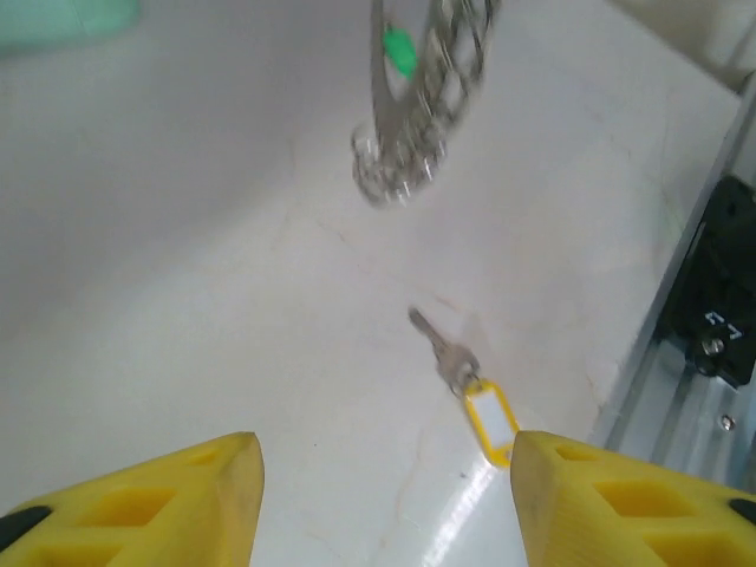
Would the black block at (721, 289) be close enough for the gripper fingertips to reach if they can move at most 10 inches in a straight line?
No

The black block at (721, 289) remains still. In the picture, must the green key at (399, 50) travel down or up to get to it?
Down

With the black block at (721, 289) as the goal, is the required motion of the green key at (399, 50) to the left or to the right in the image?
Right

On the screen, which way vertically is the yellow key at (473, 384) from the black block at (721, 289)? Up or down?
Down

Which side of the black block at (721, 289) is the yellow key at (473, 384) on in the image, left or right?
Left

